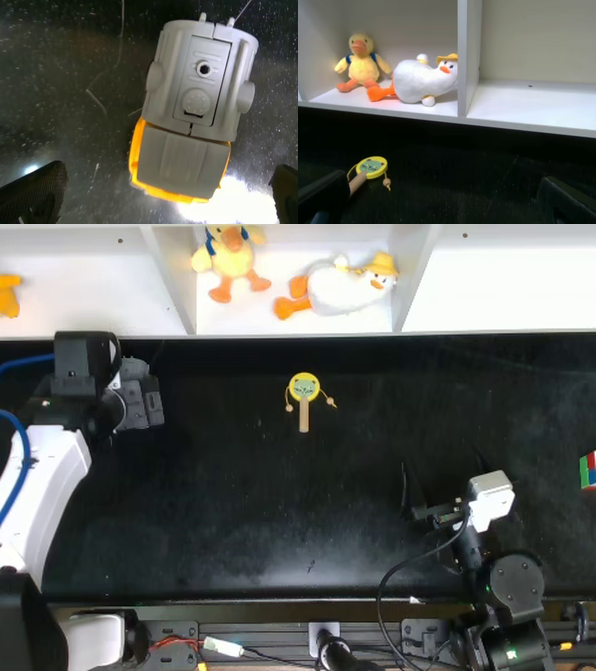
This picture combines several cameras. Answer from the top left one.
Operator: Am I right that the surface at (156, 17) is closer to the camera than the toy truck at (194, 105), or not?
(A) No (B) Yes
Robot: A
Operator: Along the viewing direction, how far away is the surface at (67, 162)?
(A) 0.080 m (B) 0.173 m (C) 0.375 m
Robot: B
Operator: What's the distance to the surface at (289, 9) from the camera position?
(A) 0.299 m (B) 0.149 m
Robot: B
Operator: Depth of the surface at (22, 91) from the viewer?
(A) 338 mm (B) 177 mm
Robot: B
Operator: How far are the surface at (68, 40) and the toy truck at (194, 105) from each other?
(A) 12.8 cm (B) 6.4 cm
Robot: A
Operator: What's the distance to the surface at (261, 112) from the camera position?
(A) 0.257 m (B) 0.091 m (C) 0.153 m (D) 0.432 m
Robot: C
